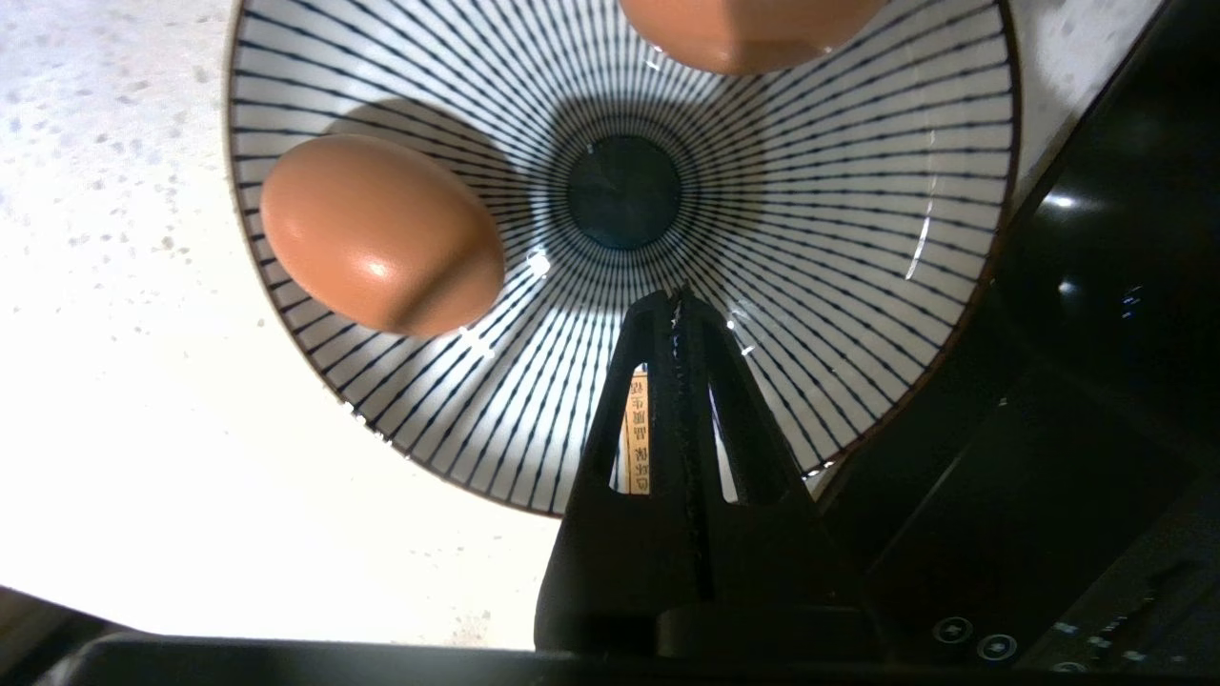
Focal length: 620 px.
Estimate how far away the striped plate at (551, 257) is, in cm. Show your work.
Actual size ≈ 18.0 cm
Edges: (254, 257), (989, 257)
Size in the image = 989 - 254 = 735 px
Distance from the camera = focal length · actual size / size in the image = 620 · 18.0 / 735 = 15.2 cm
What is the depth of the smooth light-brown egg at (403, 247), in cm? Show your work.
Actual size ≈ 5.7 cm
Edges: (275, 166), (492, 304)
Size in the image = √((492 - 275)² + (304 - 166)²) = 257 px
Distance from the camera = focal length · actual size / size in the image = 620 · 5.7 / 257 = 13.8 cm
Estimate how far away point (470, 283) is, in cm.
14.6
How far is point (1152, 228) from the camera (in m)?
0.16
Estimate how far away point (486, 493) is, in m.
0.18
